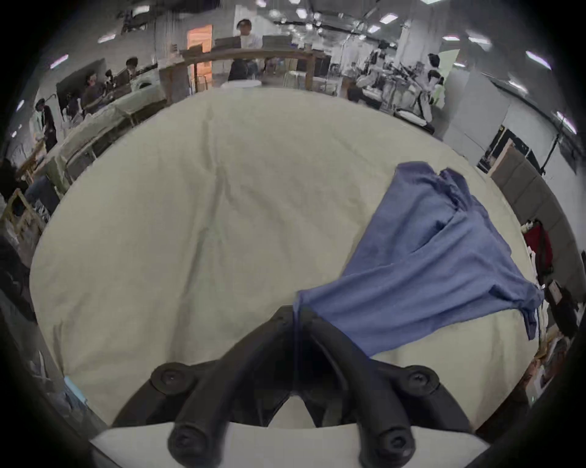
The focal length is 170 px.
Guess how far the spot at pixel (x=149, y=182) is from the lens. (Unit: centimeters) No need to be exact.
21cm.
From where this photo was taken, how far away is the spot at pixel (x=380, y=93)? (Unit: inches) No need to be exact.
98in.
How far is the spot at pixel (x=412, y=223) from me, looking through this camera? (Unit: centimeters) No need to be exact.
21cm.
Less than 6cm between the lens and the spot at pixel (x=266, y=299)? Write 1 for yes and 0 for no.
0
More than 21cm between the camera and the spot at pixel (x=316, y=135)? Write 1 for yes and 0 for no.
1
